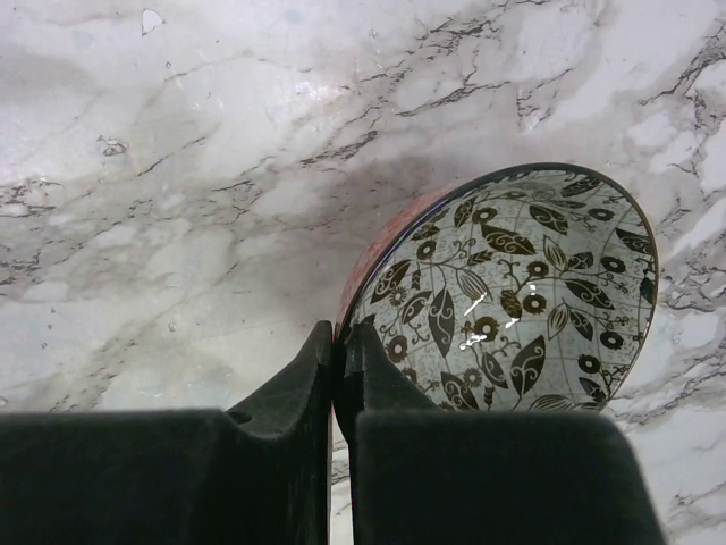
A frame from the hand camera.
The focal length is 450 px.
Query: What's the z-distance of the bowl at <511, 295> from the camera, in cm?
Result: ~18.4 cm
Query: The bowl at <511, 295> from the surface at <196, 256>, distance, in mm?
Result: ~124 mm
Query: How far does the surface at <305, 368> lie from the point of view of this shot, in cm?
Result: ~10.0 cm
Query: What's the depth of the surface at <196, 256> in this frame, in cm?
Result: ~16.3 cm
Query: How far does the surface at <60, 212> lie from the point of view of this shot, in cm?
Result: ~14.6 cm
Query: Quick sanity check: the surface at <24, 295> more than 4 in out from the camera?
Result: yep
